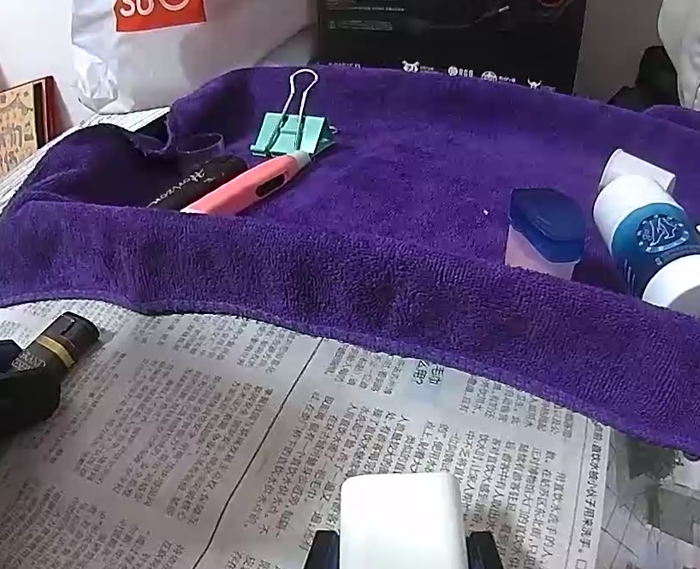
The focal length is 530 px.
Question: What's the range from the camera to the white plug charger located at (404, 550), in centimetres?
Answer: 9.3 centimetres, roughly.

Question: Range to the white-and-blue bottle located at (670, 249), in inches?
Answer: The depth is 6.0 inches.

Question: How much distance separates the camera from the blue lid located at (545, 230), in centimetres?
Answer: 16.1 centimetres from the camera.

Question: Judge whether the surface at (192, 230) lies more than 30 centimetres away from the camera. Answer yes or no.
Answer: No

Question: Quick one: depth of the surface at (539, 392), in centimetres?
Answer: Roughly 15.0 centimetres.

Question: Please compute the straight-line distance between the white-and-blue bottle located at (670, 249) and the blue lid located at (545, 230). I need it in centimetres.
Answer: Looks like 4.4 centimetres.

